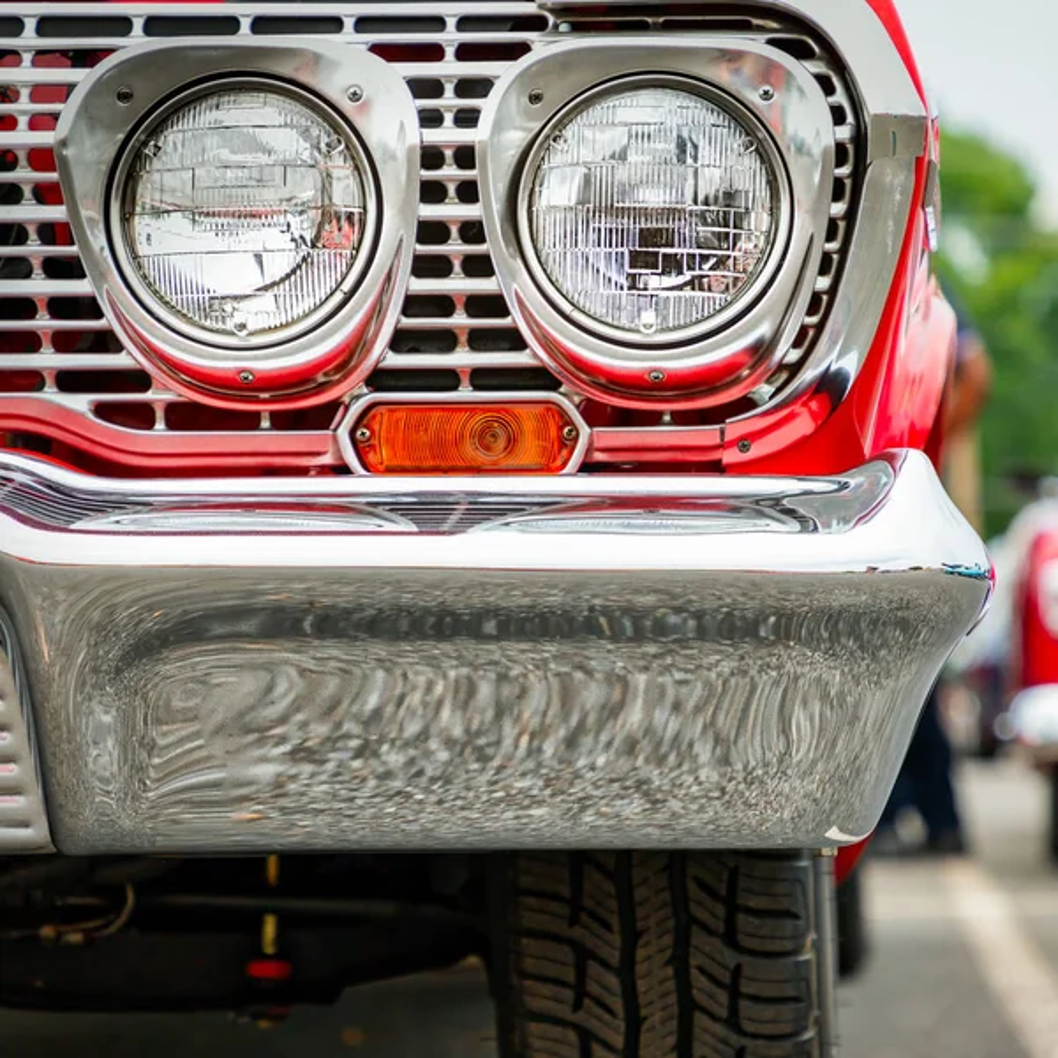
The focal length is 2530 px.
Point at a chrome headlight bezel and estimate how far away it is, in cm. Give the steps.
Pixel: (794, 245)
Edges: (649, 37), (674, 404)
Apparent span = sqrt((674 - 649)^2 + (404 - 37)^2) = 368 px
True span ≈ 20.8 cm
Distance = focal length * true span / apparent span = 2530 * 20.8 / 368 = 143.0 cm
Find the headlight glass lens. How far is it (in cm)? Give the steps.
Pixel: (244, 210)
Edges: (196, 327), (293, 96)
Apparent span = sqrt((293 - 196)^2 + (327 - 96)^2) = 251 px
True span ≈ 14.2 cm
Distance = focal length * true span / apparent span = 2530 * 14.2 / 251 = 143.1 cm
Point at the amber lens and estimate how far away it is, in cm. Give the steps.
Pixel: (464, 439)
Edges: (355, 438), (575, 439)
Apparent span = sqrt((575 - 355)^2 + (439 - 438)^2) = 220 px
True span ≈ 12.7 cm
Distance = focal length * true span / apparent span = 2530 * 12.7 / 220 = 146.1 cm
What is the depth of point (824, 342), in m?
1.446
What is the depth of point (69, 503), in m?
1.343
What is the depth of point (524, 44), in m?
1.439
